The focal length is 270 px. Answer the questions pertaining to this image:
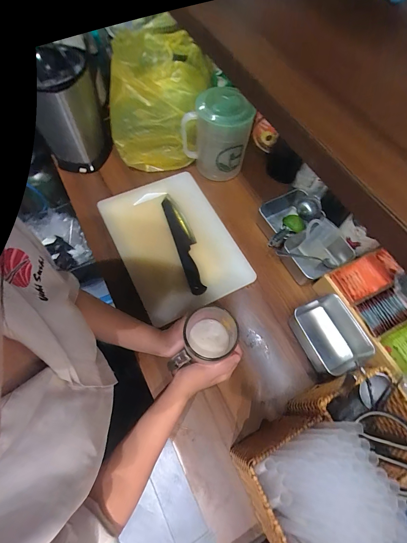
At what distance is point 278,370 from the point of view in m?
0.524

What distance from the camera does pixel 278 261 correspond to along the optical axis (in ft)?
2.038

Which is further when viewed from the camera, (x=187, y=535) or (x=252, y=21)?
(x=187, y=535)

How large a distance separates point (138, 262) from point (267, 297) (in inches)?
11.63

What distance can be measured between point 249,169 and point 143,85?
35.1 cm

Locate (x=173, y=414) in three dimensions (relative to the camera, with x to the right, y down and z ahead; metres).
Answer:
(-0.044, 0.208, 0.393)

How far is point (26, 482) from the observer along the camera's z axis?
20.4 centimetres

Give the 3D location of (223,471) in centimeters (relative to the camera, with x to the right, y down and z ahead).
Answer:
(3.2, 32.9, 44.6)

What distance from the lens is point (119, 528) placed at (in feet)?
1.033

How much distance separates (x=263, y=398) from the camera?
1.635 ft

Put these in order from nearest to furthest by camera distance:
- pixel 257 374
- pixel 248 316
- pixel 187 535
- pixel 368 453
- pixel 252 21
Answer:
1. pixel 368 453
2. pixel 252 21
3. pixel 257 374
4. pixel 248 316
5. pixel 187 535

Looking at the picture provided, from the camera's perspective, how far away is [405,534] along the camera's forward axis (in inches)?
10.20

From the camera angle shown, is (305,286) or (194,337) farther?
(305,286)

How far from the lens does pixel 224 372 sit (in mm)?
399

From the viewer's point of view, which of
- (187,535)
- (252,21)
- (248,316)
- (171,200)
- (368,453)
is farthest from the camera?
(187,535)

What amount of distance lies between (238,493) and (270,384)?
0.177 meters

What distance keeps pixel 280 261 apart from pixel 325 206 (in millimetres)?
166

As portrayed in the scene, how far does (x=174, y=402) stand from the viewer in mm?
395

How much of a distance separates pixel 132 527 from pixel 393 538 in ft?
3.607

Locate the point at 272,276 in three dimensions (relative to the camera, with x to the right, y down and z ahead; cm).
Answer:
(15.7, 1.2, 61.6)

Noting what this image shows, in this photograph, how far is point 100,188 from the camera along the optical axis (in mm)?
689

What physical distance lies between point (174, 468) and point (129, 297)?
0.886 m

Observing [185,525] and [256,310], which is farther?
[185,525]
